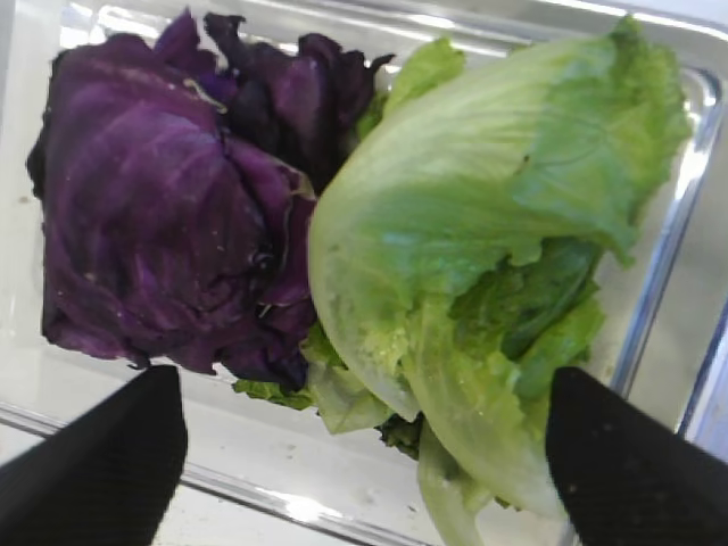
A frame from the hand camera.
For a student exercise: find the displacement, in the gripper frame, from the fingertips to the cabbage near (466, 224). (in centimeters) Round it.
Estimate: 2 cm to the right, 4 cm up and 2 cm forward.
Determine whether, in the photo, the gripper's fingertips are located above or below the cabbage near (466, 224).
The gripper's fingertips appear below the cabbage near (466, 224) in the photo.
